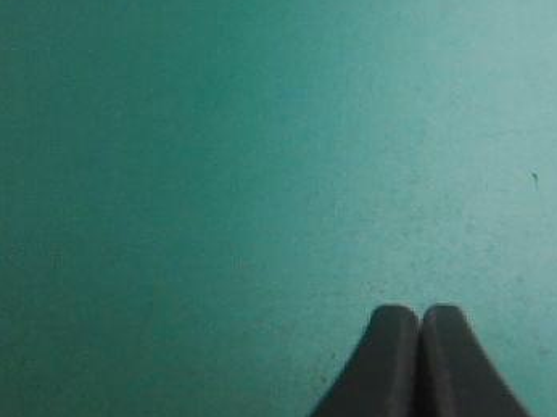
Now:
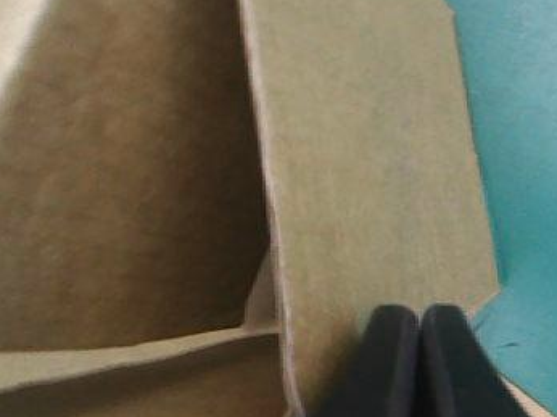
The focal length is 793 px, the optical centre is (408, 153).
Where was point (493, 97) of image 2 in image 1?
out of view
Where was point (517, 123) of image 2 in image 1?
out of view
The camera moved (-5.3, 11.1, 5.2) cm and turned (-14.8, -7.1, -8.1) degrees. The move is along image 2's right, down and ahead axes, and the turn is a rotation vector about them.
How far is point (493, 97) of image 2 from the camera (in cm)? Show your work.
Match in image 1: out of view, so can't triangulate
Estimated depth ≈ 28.1 cm
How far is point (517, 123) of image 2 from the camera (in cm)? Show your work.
Match in image 1: out of view, so can't triangulate
Estimated depth ≈ 27.9 cm
